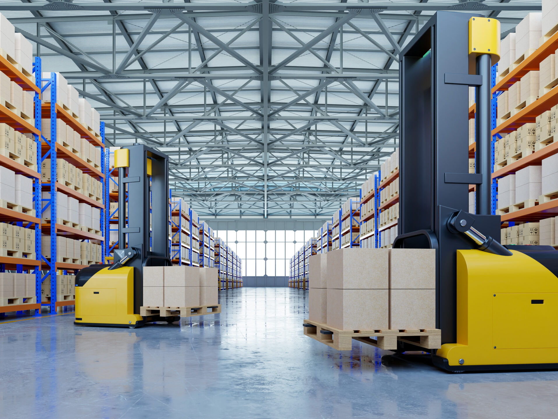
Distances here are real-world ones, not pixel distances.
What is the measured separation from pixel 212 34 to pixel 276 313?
750 centimetres

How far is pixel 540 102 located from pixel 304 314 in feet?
17.0

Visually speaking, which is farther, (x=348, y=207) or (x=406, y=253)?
(x=348, y=207)

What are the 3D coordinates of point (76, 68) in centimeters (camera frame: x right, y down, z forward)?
(-617, -429, 1593)

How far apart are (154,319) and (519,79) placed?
668 centimetres

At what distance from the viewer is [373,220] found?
15.3 meters

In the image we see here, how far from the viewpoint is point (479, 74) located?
4166mm

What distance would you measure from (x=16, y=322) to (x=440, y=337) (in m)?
6.64

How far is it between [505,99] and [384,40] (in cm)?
729

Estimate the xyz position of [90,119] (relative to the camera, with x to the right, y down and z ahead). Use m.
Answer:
(-4.18, -1.99, 11.63)

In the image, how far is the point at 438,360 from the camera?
3.87 m

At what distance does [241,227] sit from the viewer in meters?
46.2

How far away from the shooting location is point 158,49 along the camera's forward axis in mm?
14972

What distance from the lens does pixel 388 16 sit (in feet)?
43.4

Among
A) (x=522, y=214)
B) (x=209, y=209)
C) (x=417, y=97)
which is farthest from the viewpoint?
(x=209, y=209)

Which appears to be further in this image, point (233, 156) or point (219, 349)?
point (233, 156)

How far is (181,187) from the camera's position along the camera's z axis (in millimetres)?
34971

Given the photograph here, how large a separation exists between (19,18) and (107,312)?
28.7 feet

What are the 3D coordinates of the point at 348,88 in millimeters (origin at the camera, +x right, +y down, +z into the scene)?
(2163, -3801, 16639)

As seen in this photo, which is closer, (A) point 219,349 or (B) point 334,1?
(A) point 219,349

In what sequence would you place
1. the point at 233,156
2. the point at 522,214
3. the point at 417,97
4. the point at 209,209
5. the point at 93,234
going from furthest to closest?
the point at 209,209 → the point at 233,156 → the point at 93,234 → the point at 522,214 → the point at 417,97

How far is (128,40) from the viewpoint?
46.6 feet

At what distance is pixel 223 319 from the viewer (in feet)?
28.4
